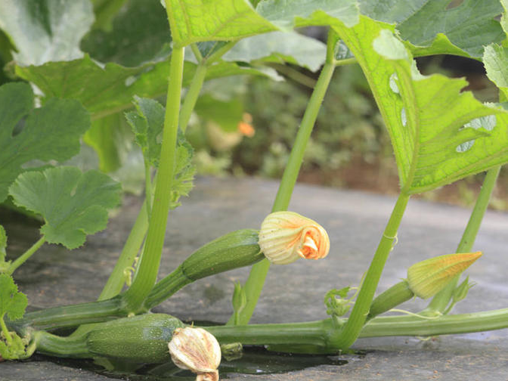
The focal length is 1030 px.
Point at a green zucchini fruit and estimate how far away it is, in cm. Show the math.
Pixel: (134, 338)
Endpoints: (87, 343), (183, 326)
Apparent size = sqrt((183 - 87)^2 + (343 - 326)^2) = 97 px
Actual size: about 8.0 cm
Depth = focal length * actual size / apparent size = 1030 * 8.0 / 97 = 84.9 cm
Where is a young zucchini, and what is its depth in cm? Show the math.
Pixel: (209, 262)
Endpoints: (144, 303), (258, 236)
Apparent size = sqrt((258 - 144)^2 + (303 - 236)^2) = 132 px
Actual size: about 11.0 cm
Depth = focal length * actual size / apparent size = 1030 * 11.0 / 132 = 85.8 cm
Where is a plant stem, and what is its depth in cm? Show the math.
Pixel: (289, 177)
Endpoints: (241, 322), (334, 34)
Apparent size = sqrt((334 - 241)^2 + (322 - 34)^2) = 303 px
Actual size: about 27.5 cm
Depth = focal length * actual size / apparent size = 1030 * 27.5 / 303 = 93.5 cm
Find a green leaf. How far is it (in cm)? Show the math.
Pixel: (113, 81)
Endpoints: (20, 76), (263, 74)
Apparent size = sqrt((263 - 20)^2 + (76 - 74)^2) = 243 px
Actual size: about 25.5 cm
Depth = focal length * actual size / apparent size = 1030 * 25.5 / 243 = 108.1 cm
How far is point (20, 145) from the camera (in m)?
0.965
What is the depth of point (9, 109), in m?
0.983
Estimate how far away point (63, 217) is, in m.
0.888
